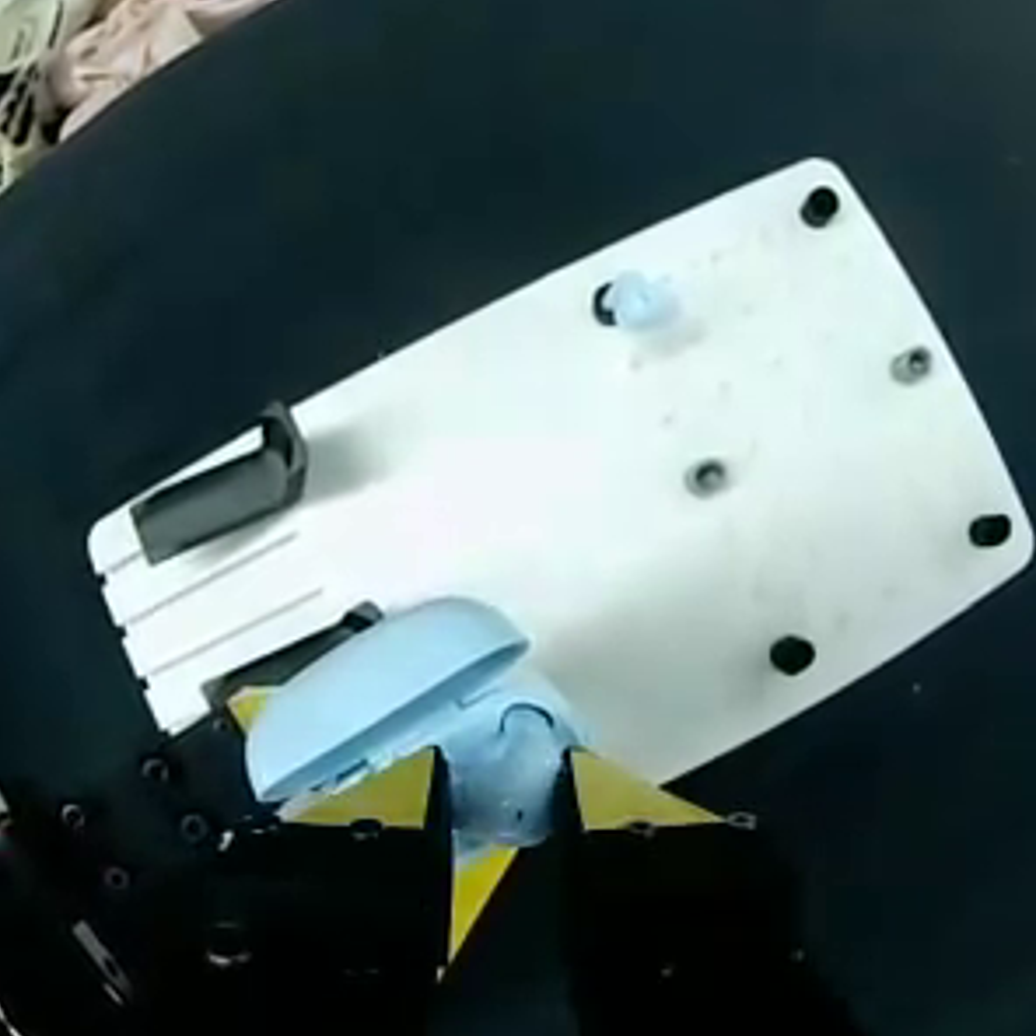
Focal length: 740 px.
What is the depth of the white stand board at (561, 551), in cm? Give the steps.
Real size ≈ 15.8 cm
Edge pixels: (448, 330), (677, 775)
Size in the image = √((677 - 448)² + (775 - 330)²) = 500 px
Depth = focal length · real size / size in the image = 740 · 15.8 / 500 = 23.4 cm
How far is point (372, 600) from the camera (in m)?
0.23
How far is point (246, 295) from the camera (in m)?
0.25
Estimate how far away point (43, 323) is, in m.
0.26
